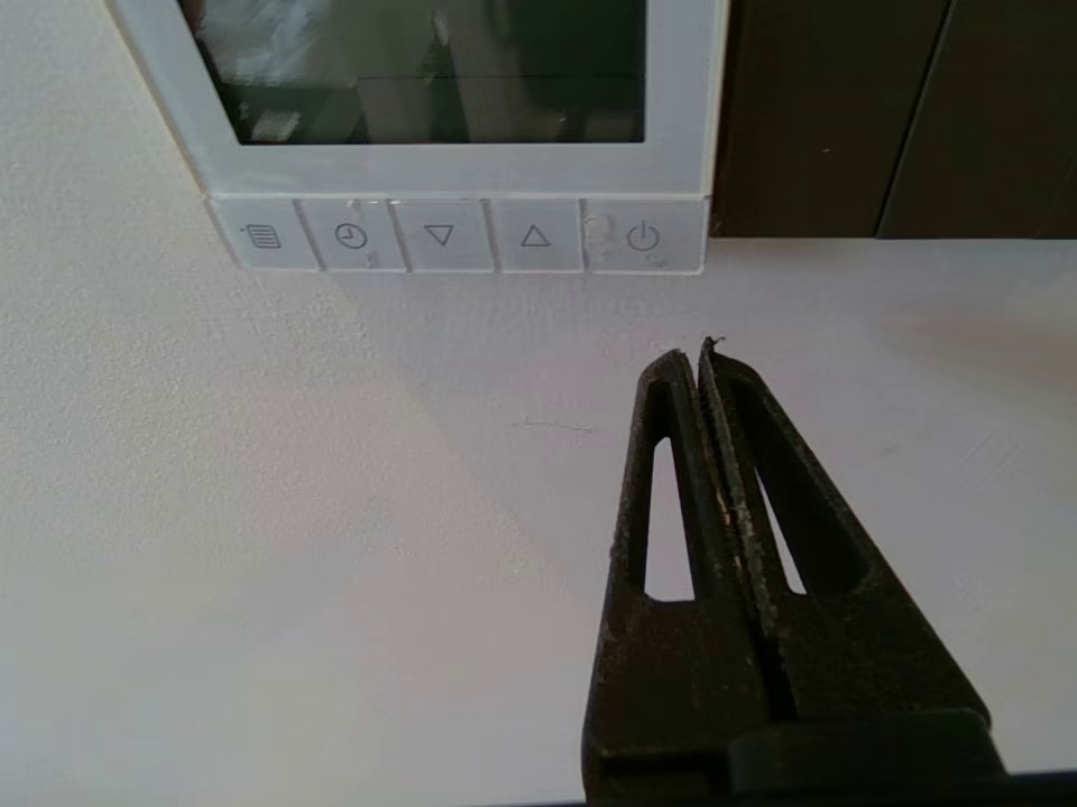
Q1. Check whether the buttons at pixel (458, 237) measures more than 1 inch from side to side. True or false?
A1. false

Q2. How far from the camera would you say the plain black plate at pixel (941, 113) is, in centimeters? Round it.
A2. 11 centimeters

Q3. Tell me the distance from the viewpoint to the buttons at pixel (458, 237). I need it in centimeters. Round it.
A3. 12 centimeters

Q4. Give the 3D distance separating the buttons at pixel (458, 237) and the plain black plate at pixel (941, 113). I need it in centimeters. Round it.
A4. 8 centimeters

